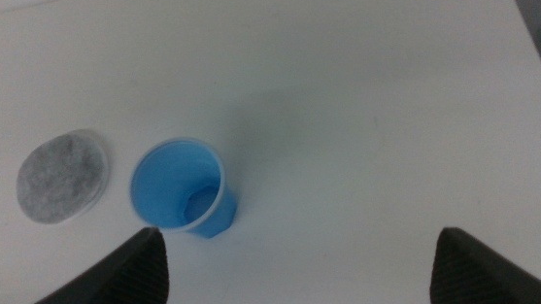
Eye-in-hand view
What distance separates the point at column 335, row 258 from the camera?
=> roughly 34.2 centimetres
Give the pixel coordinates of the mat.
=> column 62, row 179
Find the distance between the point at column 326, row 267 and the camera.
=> roughly 34.1 centimetres
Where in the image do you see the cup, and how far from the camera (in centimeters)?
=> column 184, row 188, 36.5 centimetres
